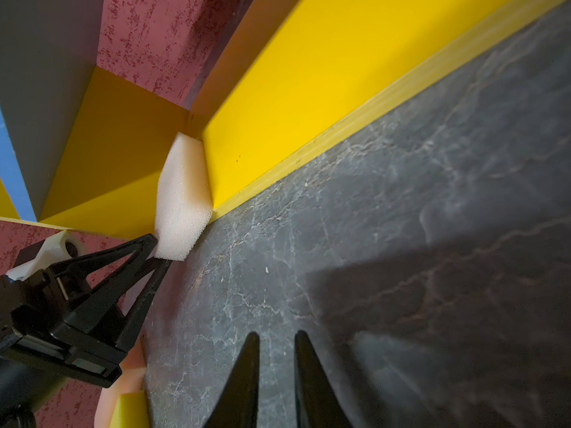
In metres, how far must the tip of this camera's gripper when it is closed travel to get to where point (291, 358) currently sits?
0.030

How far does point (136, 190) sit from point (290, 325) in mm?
263

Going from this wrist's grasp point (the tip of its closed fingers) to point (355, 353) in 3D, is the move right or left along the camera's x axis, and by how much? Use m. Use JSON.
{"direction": "right", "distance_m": 0.033}

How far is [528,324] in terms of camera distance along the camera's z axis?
0.064m

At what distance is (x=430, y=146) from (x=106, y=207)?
1.024ft

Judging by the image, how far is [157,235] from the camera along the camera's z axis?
220mm

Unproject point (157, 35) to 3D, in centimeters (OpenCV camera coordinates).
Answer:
(-21.6, -28.3, 38.7)

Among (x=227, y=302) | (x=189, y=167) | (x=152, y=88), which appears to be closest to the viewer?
(x=227, y=302)

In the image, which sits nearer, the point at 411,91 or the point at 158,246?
the point at 411,91

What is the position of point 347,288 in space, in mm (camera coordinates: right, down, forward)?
(26, 29, 104)

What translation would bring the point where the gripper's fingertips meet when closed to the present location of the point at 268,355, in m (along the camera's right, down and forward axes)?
(-0.003, 0.023, 0.036)

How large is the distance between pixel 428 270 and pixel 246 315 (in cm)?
11.1

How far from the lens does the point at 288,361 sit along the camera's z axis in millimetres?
120

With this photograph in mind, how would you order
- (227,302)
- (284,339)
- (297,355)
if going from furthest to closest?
(227,302) → (284,339) → (297,355)

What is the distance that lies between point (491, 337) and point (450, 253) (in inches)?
0.87

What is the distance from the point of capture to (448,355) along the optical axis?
7.4 cm

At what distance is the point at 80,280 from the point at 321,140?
213 mm

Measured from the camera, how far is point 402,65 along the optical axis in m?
0.099

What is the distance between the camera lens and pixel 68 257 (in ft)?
0.758

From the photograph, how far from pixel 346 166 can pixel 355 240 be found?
3.5 cm

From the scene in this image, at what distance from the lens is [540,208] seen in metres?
0.066

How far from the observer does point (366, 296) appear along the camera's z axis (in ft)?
0.316

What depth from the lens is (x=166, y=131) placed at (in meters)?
0.331

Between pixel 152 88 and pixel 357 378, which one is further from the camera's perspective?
pixel 152 88

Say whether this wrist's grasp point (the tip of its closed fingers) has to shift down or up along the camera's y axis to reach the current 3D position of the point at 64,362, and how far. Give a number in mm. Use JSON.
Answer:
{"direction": "down", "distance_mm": 47}

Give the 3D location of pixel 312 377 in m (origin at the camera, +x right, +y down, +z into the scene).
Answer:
(0.008, 0.044, 0.071)

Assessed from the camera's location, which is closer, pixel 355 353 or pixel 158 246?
pixel 355 353
